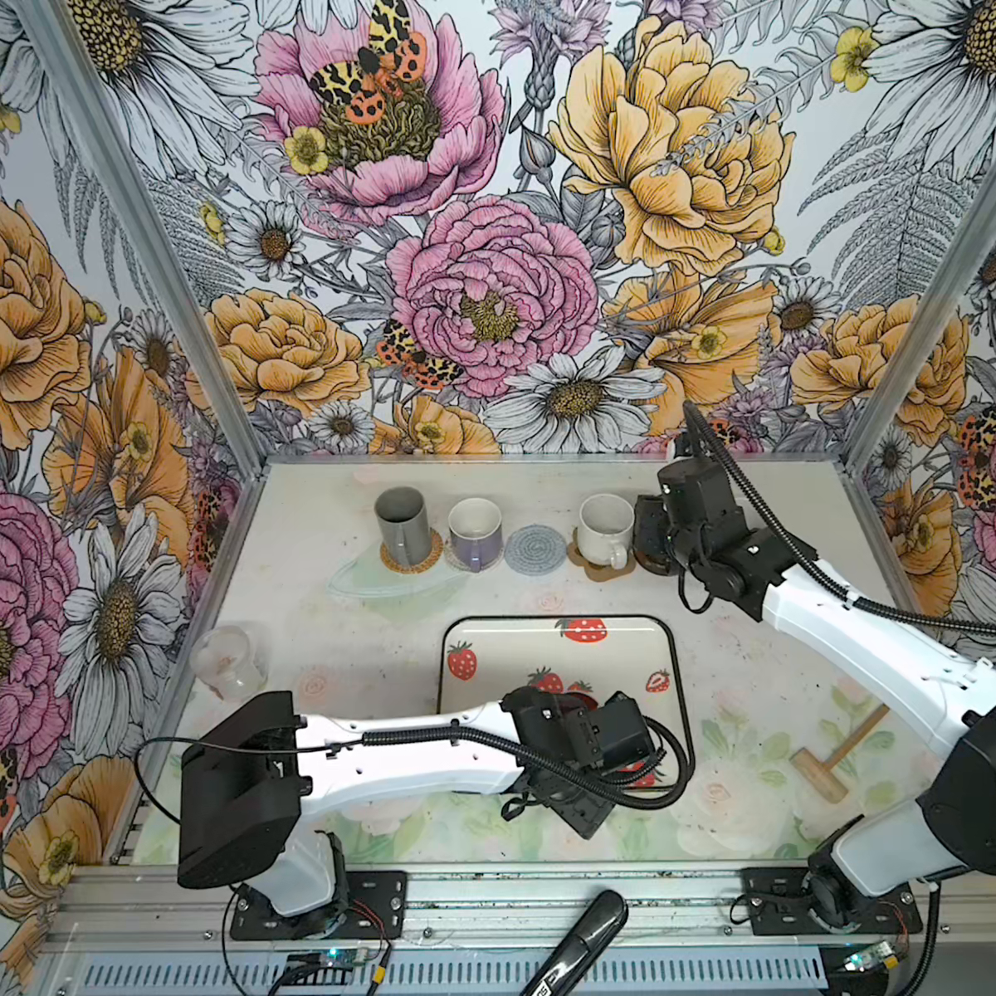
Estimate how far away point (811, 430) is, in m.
1.255
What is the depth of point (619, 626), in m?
0.998
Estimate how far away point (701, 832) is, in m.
0.810
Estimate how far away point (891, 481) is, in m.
1.184
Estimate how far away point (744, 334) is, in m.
1.079
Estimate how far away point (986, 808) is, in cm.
43.3
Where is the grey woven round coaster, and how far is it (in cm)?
(535, 549), 110.2 cm
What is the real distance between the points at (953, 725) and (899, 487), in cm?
83.3
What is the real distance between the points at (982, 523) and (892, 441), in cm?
27.7
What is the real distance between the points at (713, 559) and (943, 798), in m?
0.255
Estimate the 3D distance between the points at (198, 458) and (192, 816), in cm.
79.1
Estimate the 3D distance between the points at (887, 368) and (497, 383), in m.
0.702
